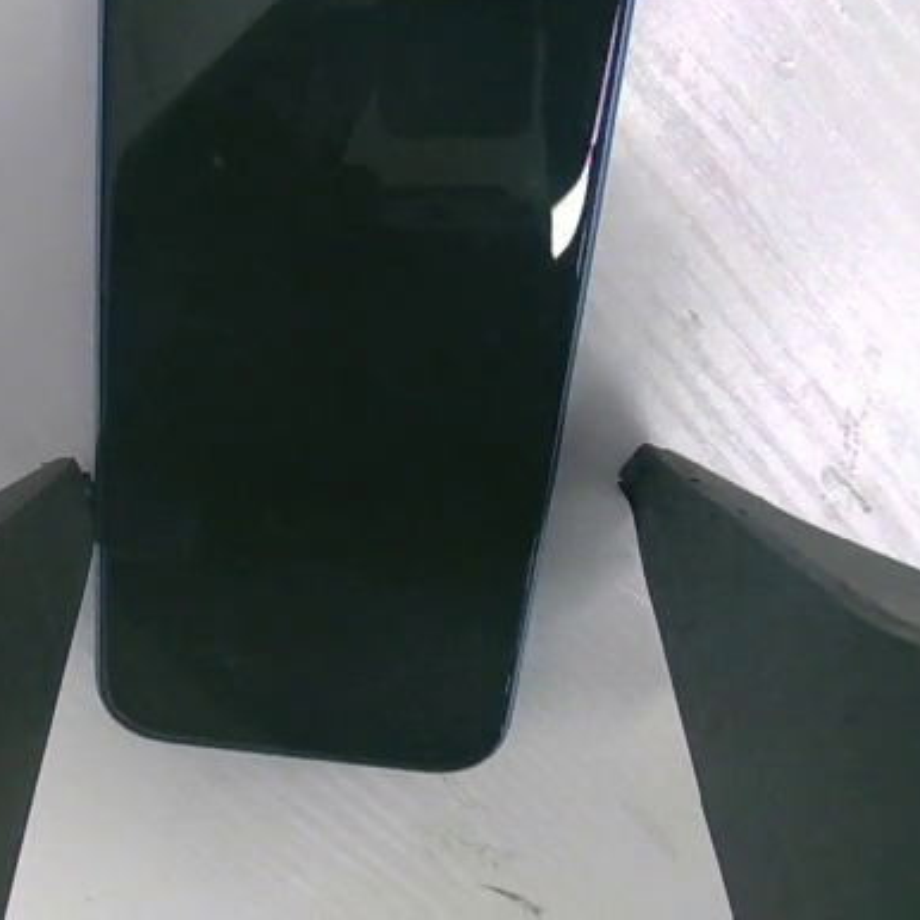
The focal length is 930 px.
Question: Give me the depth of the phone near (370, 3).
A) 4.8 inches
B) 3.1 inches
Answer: A)

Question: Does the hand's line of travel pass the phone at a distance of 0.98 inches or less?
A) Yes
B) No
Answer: B)

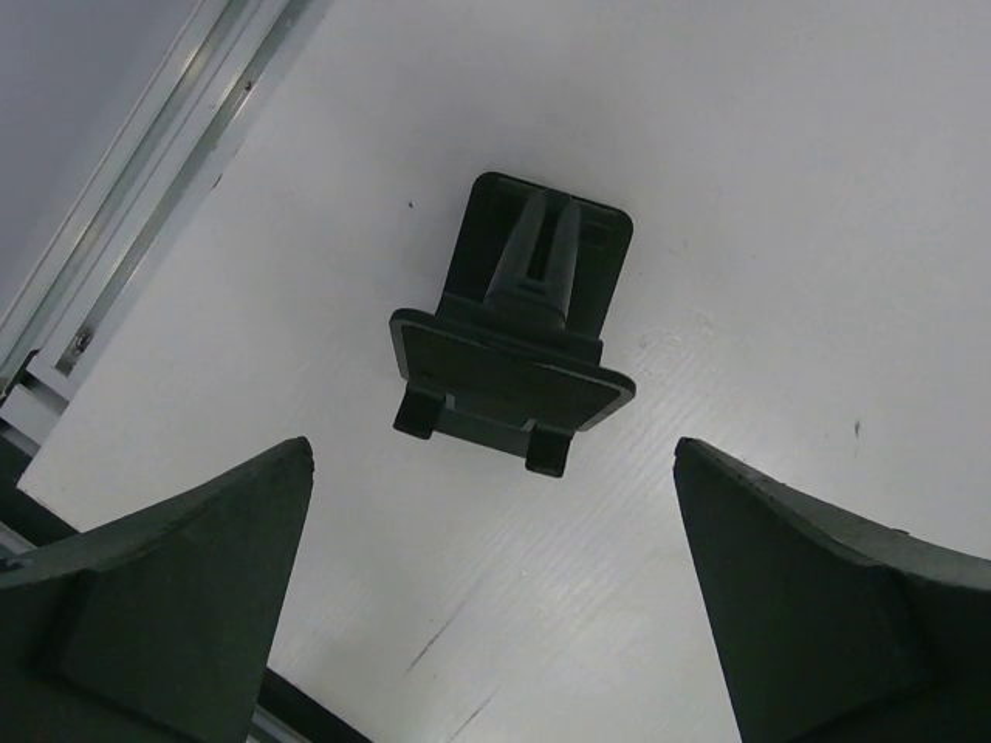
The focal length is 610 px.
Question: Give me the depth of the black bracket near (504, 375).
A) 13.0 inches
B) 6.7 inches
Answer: B)

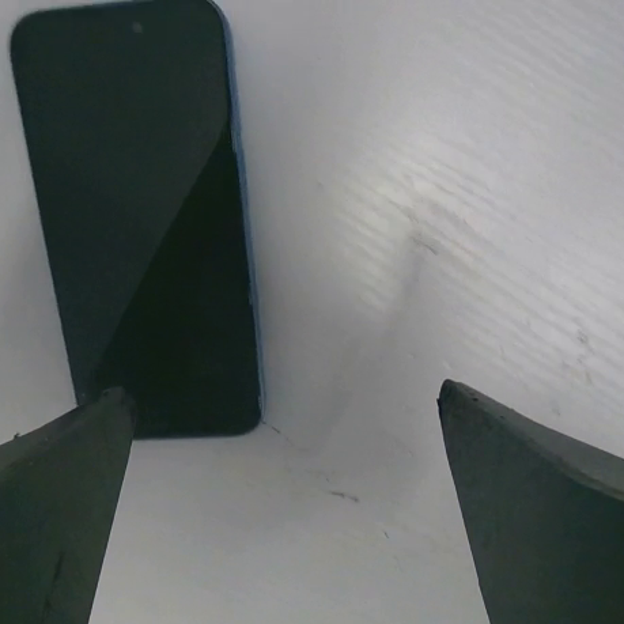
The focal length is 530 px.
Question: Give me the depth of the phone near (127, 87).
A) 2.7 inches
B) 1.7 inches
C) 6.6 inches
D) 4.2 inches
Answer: C)

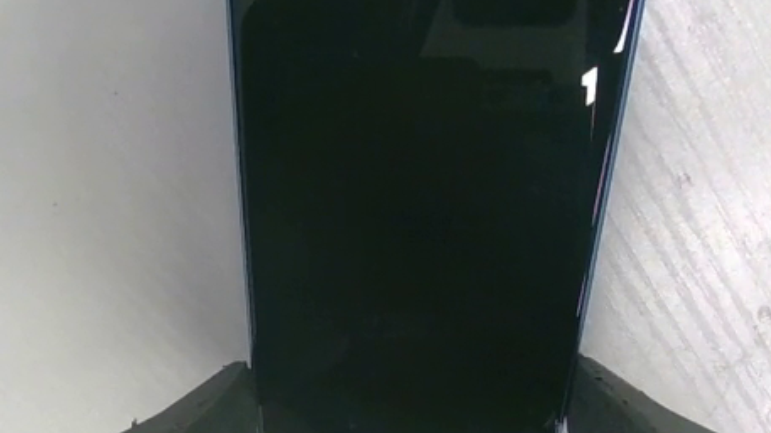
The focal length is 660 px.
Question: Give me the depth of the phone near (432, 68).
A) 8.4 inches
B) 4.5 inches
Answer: B)

